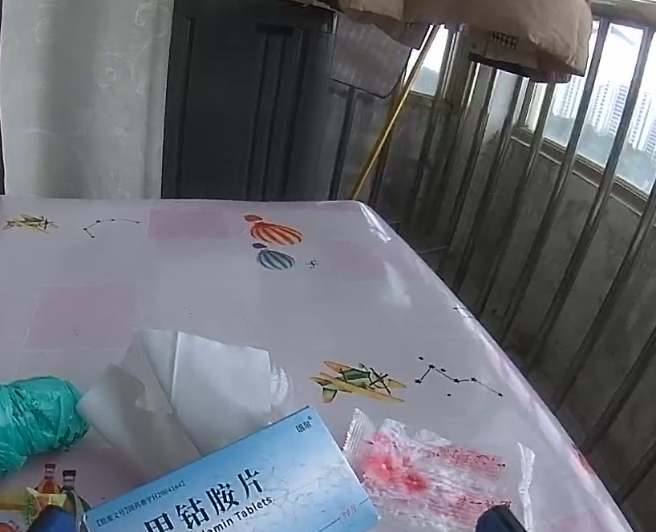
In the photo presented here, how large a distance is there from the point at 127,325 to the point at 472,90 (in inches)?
58.29

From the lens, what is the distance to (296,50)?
93.2cm

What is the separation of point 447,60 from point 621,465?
1.356 metres

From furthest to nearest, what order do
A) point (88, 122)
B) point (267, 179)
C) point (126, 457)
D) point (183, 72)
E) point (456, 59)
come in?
point (456, 59)
point (267, 179)
point (183, 72)
point (88, 122)
point (126, 457)

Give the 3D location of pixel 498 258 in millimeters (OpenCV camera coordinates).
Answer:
(482, -38, 1342)

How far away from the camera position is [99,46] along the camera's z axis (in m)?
0.724

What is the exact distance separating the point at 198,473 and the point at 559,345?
1.118m

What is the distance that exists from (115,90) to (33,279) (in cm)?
51.2

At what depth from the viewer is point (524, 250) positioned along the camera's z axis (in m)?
1.268

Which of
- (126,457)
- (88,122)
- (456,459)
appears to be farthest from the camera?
(88,122)

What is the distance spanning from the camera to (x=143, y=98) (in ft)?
2.729

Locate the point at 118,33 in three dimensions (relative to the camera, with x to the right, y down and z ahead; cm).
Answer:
(-33.9, -42.5, 73.3)

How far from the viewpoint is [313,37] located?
930 millimetres

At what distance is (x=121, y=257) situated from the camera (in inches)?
18.22

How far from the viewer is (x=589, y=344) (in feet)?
3.215

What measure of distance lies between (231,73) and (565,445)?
869 mm

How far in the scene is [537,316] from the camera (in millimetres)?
1192

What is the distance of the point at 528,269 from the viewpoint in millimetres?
1223

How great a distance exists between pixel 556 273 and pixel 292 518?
1.119m

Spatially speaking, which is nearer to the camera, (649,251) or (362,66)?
(649,251)

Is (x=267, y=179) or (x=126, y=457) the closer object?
(x=126, y=457)

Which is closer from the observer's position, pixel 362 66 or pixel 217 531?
pixel 217 531

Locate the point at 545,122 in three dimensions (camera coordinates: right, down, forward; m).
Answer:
(0.585, -0.409, 1.202)
